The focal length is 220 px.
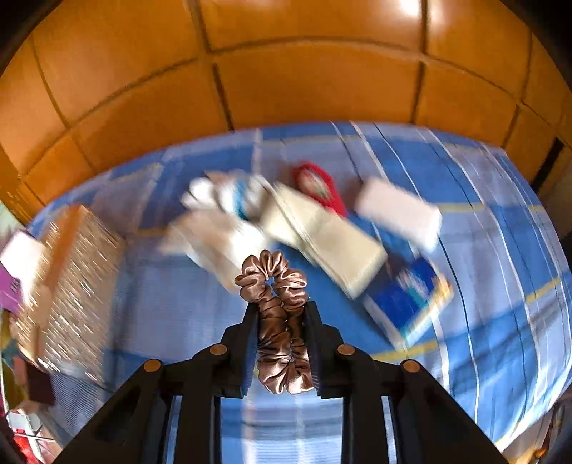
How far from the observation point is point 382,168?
270 mm

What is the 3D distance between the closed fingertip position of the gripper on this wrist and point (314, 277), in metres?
0.078

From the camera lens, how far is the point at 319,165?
0.928 feet

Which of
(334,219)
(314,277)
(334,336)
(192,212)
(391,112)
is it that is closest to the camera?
(334,336)

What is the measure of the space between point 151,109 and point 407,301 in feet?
1.620

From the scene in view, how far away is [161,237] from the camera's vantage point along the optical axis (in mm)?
244

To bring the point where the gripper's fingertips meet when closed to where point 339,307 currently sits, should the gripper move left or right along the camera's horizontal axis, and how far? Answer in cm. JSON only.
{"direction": "right", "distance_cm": 4.9}

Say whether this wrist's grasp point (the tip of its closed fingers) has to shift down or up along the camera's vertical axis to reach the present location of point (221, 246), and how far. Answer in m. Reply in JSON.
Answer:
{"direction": "up", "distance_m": 0.039}

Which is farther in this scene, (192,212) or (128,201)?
(128,201)

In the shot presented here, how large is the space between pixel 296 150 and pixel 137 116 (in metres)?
0.331

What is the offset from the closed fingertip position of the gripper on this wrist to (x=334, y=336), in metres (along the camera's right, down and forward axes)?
(0.021, 0.000, -0.044)

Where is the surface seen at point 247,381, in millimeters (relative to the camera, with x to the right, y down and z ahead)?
(-12, 49, 70)

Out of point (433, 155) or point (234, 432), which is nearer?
point (234, 432)

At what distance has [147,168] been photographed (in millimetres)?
341

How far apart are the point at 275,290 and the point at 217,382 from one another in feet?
0.188

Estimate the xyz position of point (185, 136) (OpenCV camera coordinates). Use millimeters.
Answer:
(-194, -229, 374)

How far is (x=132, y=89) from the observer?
0.257 meters

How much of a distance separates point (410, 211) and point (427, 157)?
16.4 cm

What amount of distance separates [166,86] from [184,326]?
1.295ft

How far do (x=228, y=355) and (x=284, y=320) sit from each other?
0.134ft

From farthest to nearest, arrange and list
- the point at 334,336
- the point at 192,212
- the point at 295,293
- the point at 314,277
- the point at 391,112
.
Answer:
the point at 391,112
the point at 192,212
the point at 314,277
the point at 295,293
the point at 334,336

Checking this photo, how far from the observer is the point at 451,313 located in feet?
0.521

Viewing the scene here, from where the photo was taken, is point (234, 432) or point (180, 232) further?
point (180, 232)

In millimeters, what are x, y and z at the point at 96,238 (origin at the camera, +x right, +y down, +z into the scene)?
(-191, -11, 168)

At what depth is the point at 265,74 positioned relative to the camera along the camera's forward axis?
0.937 feet

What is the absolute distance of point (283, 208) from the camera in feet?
0.595

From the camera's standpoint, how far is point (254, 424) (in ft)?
0.431
